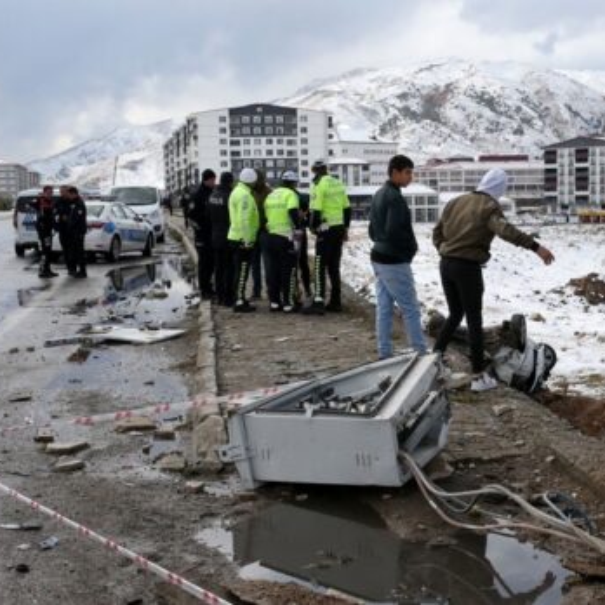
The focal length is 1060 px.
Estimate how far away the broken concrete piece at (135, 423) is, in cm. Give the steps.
Opposite edges: (115, 426), (156, 425)
Real size ≈ 29.5 cm
Size in pixels = √((156 − 115)² + (426 − 425)²) = 41 px
Distance from the camera = focal length × real size / size in pixels = 1060 × 29.5 / 41 = 762.7 cm
